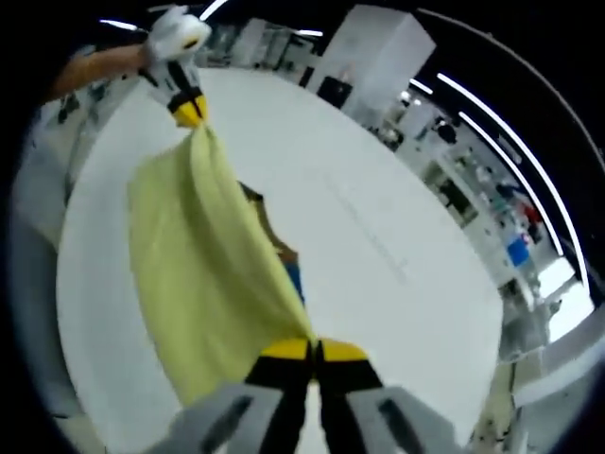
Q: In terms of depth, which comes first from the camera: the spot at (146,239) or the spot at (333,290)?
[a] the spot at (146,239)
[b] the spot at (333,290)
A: [a] the spot at (146,239)
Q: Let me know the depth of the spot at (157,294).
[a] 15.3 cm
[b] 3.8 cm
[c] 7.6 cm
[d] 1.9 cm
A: [a] 15.3 cm
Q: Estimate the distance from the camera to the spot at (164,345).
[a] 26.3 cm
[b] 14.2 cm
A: [b] 14.2 cm
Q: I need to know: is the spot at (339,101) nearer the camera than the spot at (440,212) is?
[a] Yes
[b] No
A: [b] No
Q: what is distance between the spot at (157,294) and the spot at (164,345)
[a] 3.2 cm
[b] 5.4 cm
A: [b] 5.4 cm
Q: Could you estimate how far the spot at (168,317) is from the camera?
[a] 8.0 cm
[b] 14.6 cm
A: [b] 14.6 cm
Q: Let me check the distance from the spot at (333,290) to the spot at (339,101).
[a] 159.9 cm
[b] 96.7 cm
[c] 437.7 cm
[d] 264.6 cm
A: [d] 264.6 cm
